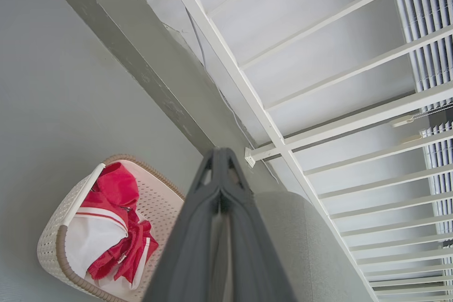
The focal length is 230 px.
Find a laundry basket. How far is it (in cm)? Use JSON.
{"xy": [161, 199], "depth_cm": 53.5}
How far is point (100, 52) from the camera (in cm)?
64.2
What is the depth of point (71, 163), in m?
0.482
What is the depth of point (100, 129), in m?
0.564
